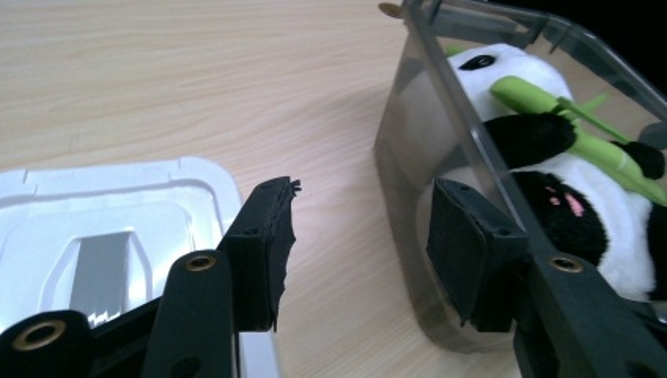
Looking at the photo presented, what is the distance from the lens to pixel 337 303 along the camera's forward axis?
0.224 metres

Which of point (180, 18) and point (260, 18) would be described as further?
point (260, 18)

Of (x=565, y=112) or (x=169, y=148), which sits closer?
(x=565, y=112)

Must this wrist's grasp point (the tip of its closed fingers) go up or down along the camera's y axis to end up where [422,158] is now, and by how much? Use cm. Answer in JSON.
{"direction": "up", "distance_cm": 2.8}

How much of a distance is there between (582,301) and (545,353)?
0.013m

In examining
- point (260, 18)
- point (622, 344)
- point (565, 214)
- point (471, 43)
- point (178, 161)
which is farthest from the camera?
point (260, 18)

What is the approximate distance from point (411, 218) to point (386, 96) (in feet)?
0.602

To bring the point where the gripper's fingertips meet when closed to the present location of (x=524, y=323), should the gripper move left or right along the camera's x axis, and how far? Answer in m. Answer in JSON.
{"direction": "right", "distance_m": 0.029}

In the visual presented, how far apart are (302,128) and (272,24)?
7.28 inches

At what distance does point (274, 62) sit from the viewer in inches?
14.62

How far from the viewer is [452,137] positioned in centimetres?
19.1

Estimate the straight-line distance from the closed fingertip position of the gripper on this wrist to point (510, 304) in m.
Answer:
0.052

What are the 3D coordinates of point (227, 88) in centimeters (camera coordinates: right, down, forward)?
(-10.2, -9.7, 32.8)

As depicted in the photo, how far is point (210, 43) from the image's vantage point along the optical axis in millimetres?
367

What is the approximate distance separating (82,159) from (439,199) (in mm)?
262

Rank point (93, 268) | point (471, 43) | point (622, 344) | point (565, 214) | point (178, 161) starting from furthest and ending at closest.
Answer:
1. point (471, 43)
2. point (178, 161)
3. point (93, 268)
4. point (565, 214)
5. point (622, 344)

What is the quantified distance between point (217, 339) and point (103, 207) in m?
0.221

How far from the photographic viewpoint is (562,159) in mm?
197

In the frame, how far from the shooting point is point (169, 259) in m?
0.212

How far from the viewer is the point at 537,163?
0.197 metres

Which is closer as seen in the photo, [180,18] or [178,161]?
[178,161]

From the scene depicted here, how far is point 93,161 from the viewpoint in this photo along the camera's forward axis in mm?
248

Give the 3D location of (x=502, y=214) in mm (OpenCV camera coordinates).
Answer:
(40, 6, 81)

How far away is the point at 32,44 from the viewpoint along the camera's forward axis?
30.7 cm

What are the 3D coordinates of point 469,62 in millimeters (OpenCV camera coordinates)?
(102, -95, 254)

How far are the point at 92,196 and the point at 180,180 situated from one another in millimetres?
56

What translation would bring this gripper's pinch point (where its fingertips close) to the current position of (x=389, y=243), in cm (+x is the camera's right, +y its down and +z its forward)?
(3.3, 3.4, 14.9)
